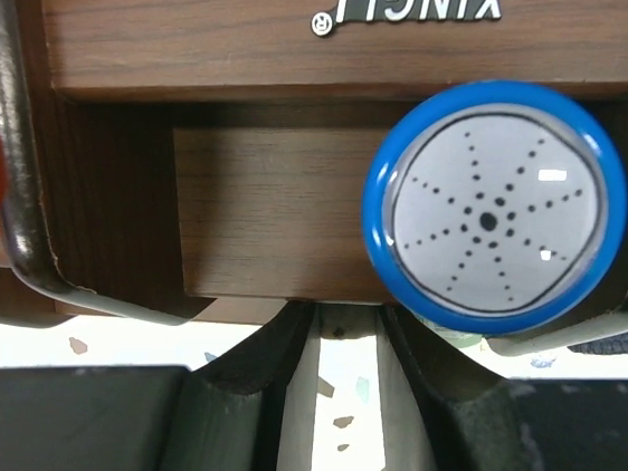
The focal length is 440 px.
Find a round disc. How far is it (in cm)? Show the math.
Location: (494, 205)
Edges: (362, 208), (627, 208)
Size in the image = 627 - 362 = 265 px
Real size ≈ 3.5 cm
Depth = focal length × real size / size in the image = 440 × 3.5 / 265 = 5.8 cm
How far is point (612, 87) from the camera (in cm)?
6.2
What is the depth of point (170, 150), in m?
0.11
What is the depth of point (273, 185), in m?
0.11
